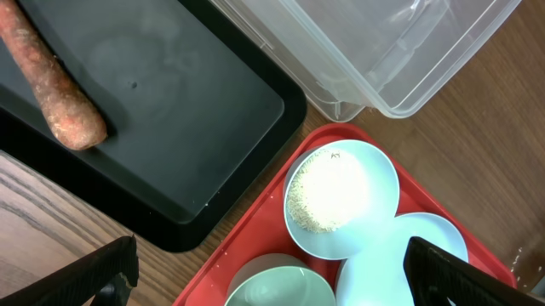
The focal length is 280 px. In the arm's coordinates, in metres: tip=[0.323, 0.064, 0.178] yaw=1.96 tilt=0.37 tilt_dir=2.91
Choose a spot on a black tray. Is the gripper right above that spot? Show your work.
Black tray: pixel (201, 105)
Where the gripper would land: (230, 157)
Offset right in the image ≈ -0.027 m
Offset up in the image ≈ 0.051 m
Image right, in the arm's axes = (cos(yaw), sin(yaw)) = (cos(1.96), sin(1.96)) = (-0.379, 0.925)
Image up, in the arm's axes = (-sin(yaw), cos(yaw)) = (-0.925, -0.379)
Move = offset right × image right + offset up × image up = -0.027 × (-0.379, 0.925) + 0.051 × (-0.925, -0.379) = (-0.037, -0.044) m
New position = tip + move = (0.323, 0.064) + (-0.037, -0.044) = (0.286, 0.020) m
Length of the move = √((-0.037)² + (-0.044)²) = 0.057 m
Lined up (within 0.02 m)? 0.057 ≥ 0.02, so no
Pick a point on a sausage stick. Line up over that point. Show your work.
Sausage stick: pixel (74, 120)
Where the gripper would land: (230, 157)
Offset right in the image ≈ -0.122 m
Offset up in the image ≈ 0.038 m
Image right, in the arm's axes = (cos(yaw), sin(yaw)) = (cos(1.96), sin(1.96)) = (-0.379, 0.925)
Image up, in the arm's axes = (-sin(yaw), cos(yaw)) = (-0.925, -0.379)
Move = offset right × image right + offset up × image up = -0.122 × (-0.379, 0.925) + 0.038 × (-0.925, -0.379) = (0.011, -0.127) m
New position = tip + move = (0.323, 0.064) + (0.011, -0.127) = (0.334, -0.063) m
Length of the move = √(0.011² + (-0.127)²) = 0.127 m
Lined up already (within 0.02 m)? 0.127 ≥ 0.02, so no
